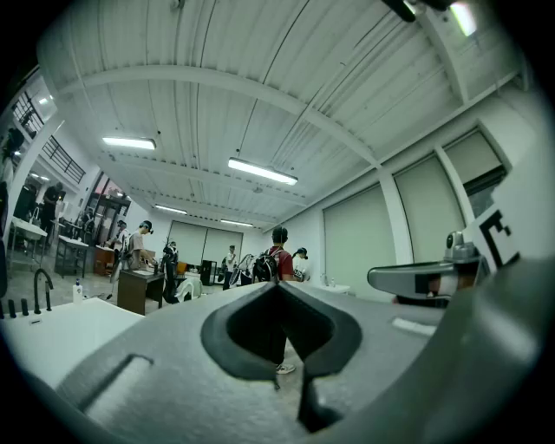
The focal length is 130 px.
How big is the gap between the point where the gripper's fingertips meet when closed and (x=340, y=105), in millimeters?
1925

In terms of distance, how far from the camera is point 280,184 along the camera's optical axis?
9.461 feet

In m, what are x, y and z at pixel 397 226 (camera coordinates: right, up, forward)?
(1.773, -0.114, 1.528)

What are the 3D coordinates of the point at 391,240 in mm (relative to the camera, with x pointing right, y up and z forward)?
(1817, -343, 1680)

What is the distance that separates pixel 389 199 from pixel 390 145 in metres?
0.860

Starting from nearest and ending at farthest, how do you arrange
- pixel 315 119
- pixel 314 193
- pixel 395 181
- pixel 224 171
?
1. pixel 315 119
2. pixel 395 181
3. pixel 224 171
4. pixel 314 193

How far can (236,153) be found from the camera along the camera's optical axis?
2.072 meters

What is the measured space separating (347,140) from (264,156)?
51.55 inches

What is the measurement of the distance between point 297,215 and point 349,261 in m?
2.120

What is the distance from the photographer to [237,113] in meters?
1.377

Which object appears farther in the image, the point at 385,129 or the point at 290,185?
the point at 290,185

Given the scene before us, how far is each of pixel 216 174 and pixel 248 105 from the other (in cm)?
163.2

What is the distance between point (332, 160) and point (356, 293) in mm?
2418

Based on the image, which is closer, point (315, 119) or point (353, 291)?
point (315, 119)

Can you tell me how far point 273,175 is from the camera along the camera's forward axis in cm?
208.0

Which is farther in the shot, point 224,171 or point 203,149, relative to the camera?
point 224,171

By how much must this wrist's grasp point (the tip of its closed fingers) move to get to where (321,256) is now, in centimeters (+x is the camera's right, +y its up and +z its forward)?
(100.5, -79.4, 272.9)

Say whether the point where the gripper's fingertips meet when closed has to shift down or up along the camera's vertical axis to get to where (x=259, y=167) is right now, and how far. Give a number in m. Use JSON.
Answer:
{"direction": "up", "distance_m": 0.834}

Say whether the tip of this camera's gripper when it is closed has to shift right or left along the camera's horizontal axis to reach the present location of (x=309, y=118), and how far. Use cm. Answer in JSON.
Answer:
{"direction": "right", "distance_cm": 35.8}

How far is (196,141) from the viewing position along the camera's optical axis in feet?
5.819

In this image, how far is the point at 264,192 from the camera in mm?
2934

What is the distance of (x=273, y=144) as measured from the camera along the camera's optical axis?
6.142 ft

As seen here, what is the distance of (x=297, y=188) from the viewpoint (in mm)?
3016

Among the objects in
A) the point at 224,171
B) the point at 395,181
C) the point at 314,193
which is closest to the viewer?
the point at 395,181

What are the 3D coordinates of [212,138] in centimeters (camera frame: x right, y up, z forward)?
(-98.7, 125.4, 173.8)

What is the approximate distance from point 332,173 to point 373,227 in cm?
127.9

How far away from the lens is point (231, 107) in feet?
4.273
